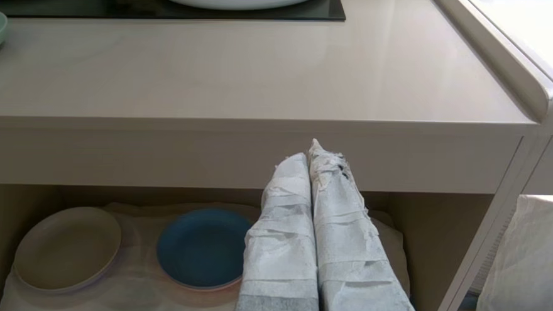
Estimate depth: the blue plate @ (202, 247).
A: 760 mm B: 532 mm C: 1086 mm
A
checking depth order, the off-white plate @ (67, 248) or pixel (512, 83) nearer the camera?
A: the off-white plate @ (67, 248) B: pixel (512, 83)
B
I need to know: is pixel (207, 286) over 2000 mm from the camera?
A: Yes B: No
B
